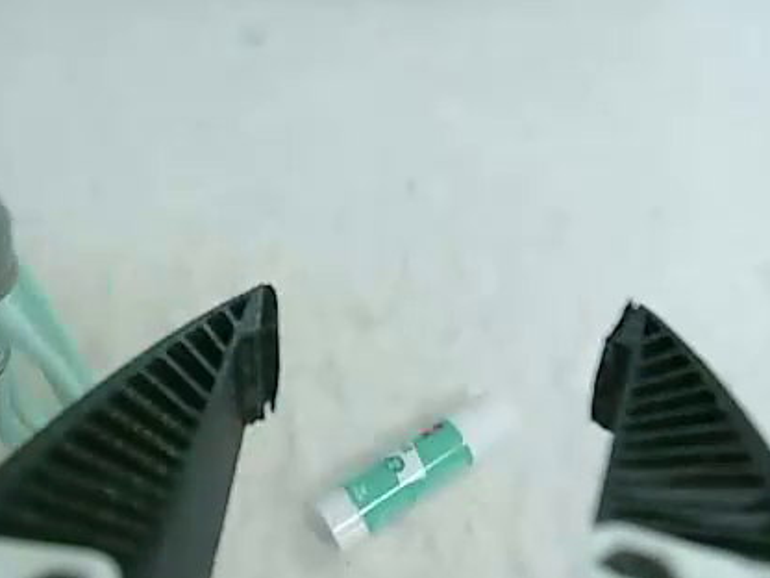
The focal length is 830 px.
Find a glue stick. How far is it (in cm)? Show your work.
Pixel: (417, 475)
Opposite edges: (326, 529), (506, 409)
Apparent size = √((506 - 326)² + (529 - 409)²) = 216 px
Real size ≈ 8.1 cm
Depth = focal length × real size / apparent size = 830 × 8.1 / 216 = 31.1 cm
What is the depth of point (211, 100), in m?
0.422
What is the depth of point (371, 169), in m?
0.397
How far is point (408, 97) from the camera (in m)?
0.422
